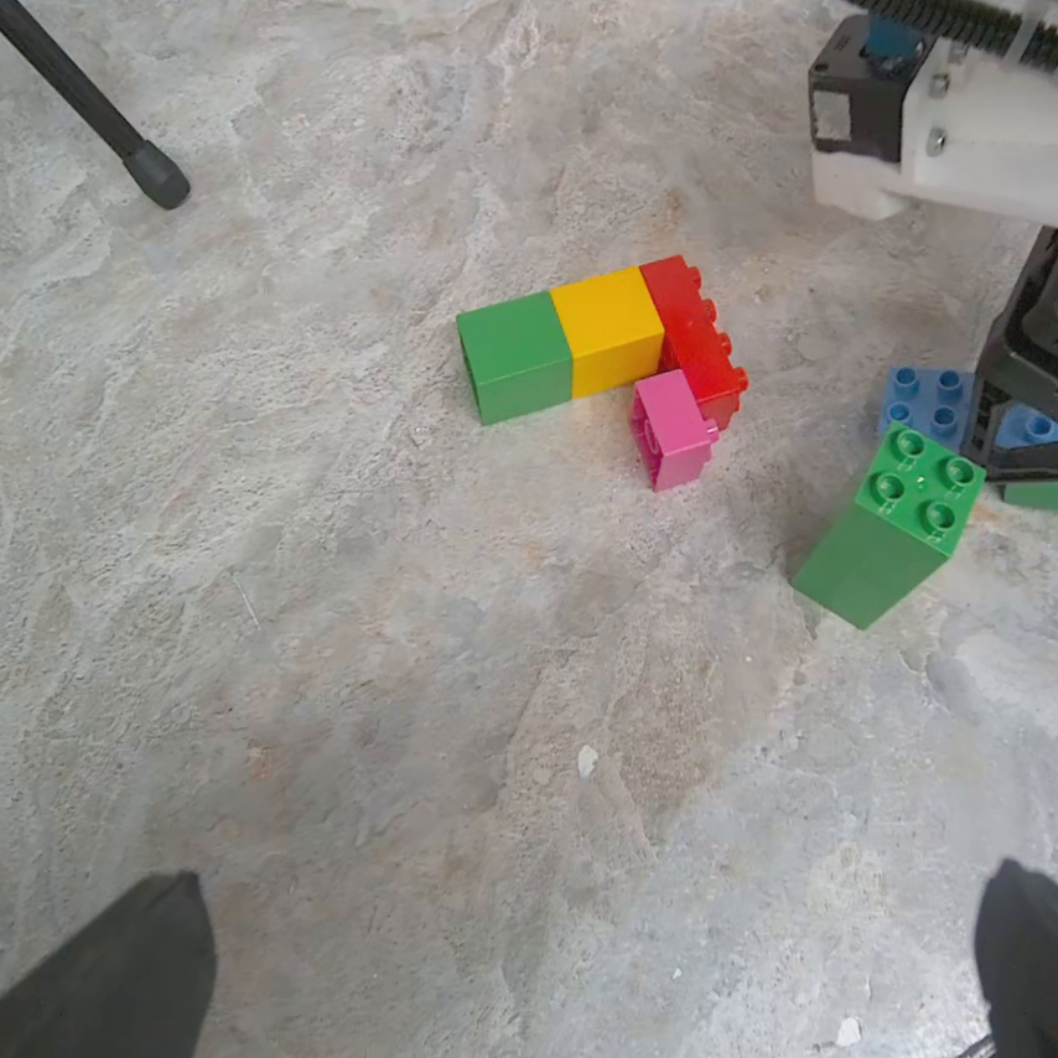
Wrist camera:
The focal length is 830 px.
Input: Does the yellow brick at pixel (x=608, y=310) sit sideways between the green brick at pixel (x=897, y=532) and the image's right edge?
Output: no
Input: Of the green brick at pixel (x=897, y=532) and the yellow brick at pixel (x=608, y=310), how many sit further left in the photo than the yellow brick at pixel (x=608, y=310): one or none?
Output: none
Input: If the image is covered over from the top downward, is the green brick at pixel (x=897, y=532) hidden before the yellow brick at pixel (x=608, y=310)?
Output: no
